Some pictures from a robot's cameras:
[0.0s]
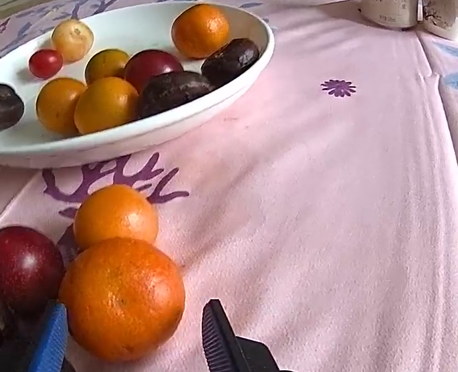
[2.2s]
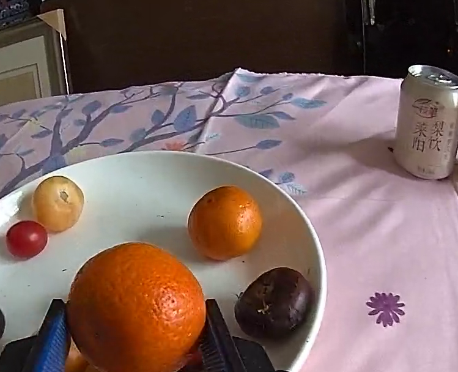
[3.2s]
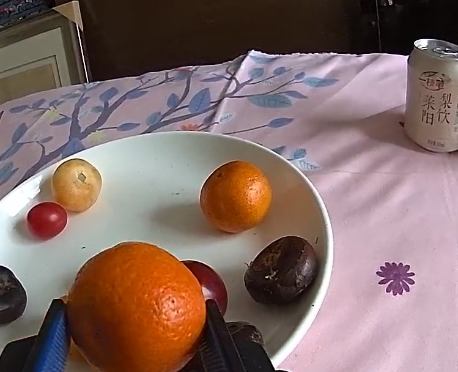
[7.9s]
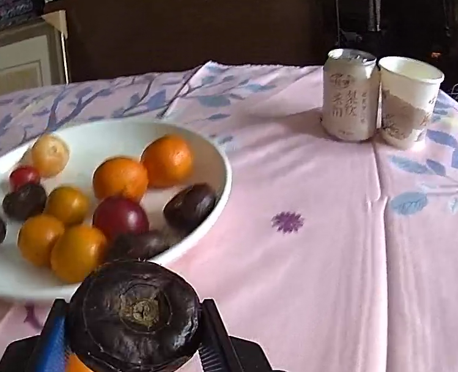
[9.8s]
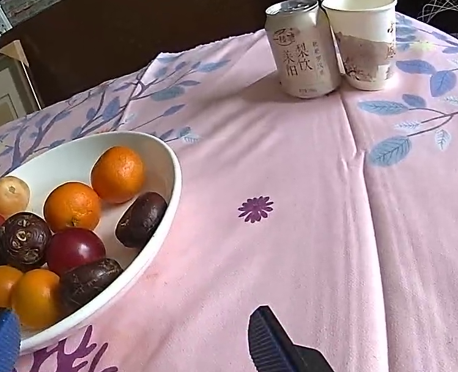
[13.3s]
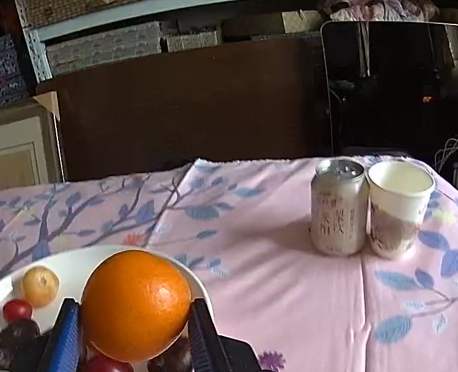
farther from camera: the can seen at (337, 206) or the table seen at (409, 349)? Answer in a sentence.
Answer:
Looking at the can seen at (337, 206) and the table seen at (409, 349), the one further back is the can.
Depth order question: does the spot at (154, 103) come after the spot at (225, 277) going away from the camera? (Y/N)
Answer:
Y
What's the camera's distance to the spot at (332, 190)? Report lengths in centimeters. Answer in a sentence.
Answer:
Measured from the camera, the spot at (332, 190) is 37.1 centimeters away.
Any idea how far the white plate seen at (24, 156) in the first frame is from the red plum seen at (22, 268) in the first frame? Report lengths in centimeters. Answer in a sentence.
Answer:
From the white plate seen at (24, 156) in the first frame to the red plum seen at (22, 268) in the first frame it is 7.2 centimeters.
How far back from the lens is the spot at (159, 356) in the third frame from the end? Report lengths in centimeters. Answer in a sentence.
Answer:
The distance from the camera to the spot at (159, 356) in the third frame from the end is 9.5 centimeters.
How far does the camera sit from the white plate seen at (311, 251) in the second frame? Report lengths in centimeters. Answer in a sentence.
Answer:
The range from the camera to the white plate seen at (311, 251) in the second frame is 21.2 centimeters.
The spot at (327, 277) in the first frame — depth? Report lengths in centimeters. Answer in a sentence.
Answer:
From the lens, the spot at (327, 277) in the first frame is about 15.2 centimeters away.
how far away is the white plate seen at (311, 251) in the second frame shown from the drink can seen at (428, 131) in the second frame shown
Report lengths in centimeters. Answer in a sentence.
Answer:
Between the drink can seen at (428, 131) in the second frame shown and the white plate seen at (311, 251) in the second frame shown, the distance is 17.2 centimeters.
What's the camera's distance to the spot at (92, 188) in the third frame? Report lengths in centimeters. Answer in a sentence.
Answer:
As far as I can tell, the spot at (92, 188) in the third frame is 28.4 centimeters from the camera.
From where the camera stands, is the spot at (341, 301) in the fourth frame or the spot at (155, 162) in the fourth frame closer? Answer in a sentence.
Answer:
In the depth comparison of the spot at (341, 301) in the fourth frame and the spot at (155, 162) in the fourth frame, the closer one is the spot at (341, 301) in the fourth frame.
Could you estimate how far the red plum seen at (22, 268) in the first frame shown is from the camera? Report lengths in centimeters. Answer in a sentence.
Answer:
The z-distance from the camera to the red plum seen at (22, 268) in the first frame shown is 13.1 centimeters.
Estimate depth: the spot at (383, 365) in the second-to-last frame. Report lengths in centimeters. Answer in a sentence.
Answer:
The camera sees the spot at (383, 365) in the second-to-last frame at a depth of 15.8 centimeters.
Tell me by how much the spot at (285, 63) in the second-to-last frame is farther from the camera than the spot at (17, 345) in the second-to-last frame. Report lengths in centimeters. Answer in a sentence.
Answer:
Taking the spot at (17, 345) in the second-to-last frame as the reference, the spot at (285, 63) in the second-to-last frame is farther away by 25.7 centimeters.
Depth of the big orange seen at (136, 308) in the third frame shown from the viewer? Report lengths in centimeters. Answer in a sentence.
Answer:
The big orange seen at (136, 308) in the third frame shown has a depth from the camera of 9.3 centimeters.
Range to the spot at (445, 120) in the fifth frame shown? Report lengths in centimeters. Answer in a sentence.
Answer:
Measured from the camera, the spot at (445, 120) in the fifth frame shown is 27.1 centimeters away.
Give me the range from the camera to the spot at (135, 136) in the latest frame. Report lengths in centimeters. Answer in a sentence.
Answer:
As far as I can tell, the spot at (135, 136) in the latest frame is 117.4 centimeters from the camera.
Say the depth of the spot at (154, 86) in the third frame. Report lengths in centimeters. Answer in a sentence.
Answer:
Along the camera's viewing axis, the spot at (154, 86) in the third frame is 47.7 centimeters out.
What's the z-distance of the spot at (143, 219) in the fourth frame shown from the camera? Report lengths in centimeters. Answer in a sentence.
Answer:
The camera is separated from the spot at (143, 219) in the fourth frame shown by 25.7 centimeters.
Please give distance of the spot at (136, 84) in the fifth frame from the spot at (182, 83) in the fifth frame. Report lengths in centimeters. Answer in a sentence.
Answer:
The spot at (136, 84) in the fifth frame and the spot at (182, 83) in the fifth frame sit about 7.9 centimeters from each other.
